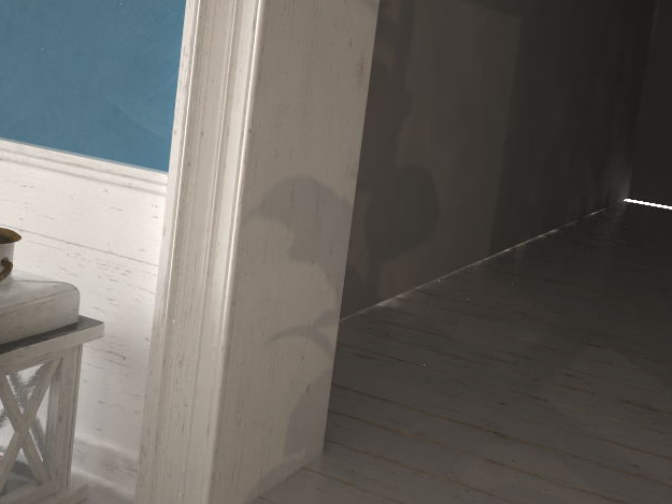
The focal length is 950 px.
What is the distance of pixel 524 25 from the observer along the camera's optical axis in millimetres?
4115

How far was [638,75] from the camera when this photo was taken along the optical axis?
261 inches

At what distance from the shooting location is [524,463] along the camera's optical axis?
213 centimetres

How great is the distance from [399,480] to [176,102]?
2.96 ft

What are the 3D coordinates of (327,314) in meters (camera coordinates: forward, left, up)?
(1.94, 0.02, -0.12)

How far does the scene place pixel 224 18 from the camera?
153cm

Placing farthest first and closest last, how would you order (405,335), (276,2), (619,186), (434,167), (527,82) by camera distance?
(619,186)
(527,82)
(434,167)
(405,335)
(276,2)

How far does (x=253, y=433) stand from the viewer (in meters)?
1.77

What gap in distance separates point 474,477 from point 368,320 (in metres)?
1.09

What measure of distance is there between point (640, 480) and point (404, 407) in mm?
570

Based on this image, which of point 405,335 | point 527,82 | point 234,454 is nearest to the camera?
point 234,454

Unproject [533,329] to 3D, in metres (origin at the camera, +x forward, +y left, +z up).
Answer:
(3.21, -0.66, -0.26)

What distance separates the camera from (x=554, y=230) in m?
5.29

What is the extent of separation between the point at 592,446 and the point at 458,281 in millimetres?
1552

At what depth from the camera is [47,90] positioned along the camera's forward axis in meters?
1.77

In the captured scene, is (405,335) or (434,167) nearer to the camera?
(405,335)

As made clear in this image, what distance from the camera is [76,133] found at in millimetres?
1749

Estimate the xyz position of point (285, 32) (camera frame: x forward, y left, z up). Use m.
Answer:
(1.57, 0.09, 0.37)

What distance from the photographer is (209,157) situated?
1.58 m

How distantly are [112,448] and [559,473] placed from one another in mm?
950

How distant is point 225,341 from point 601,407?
130cm

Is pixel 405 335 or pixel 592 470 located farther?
pixel 405 335

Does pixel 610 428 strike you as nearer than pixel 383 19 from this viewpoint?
Yes
